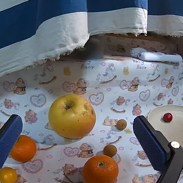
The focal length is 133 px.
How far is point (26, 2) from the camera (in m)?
0.181
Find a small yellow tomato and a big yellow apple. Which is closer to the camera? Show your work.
Small yellow tomato: pixel (7, 175), depth ≈ 12.6 cm
Big yellow apple: pixel (72, 117), depth ≈ 21.5 cm
Compare the depths: 12.6 < 21.5
Closer to the camera: small yellow tomato
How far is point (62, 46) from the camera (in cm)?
16.2
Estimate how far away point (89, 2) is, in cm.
20.7
